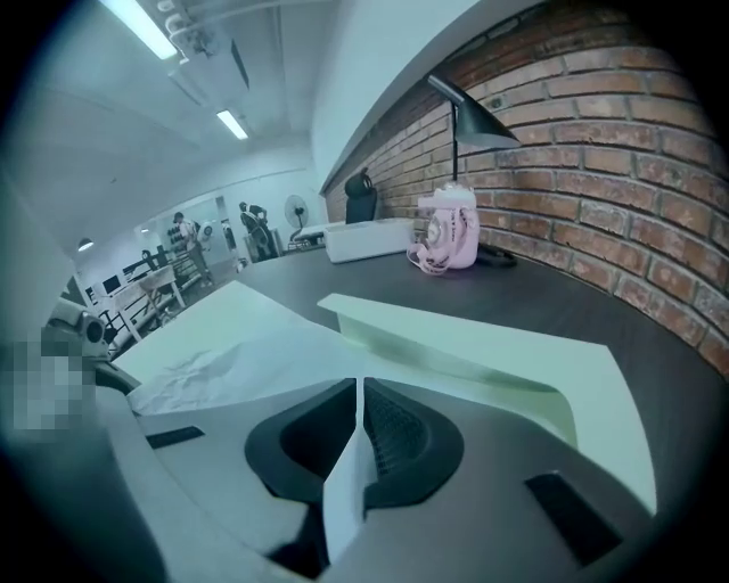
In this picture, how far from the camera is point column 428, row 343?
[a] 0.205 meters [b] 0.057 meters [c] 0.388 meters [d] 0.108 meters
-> d
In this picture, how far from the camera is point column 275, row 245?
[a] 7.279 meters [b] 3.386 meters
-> b
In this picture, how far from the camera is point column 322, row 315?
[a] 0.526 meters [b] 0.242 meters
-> b
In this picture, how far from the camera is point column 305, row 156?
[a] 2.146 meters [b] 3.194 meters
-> b
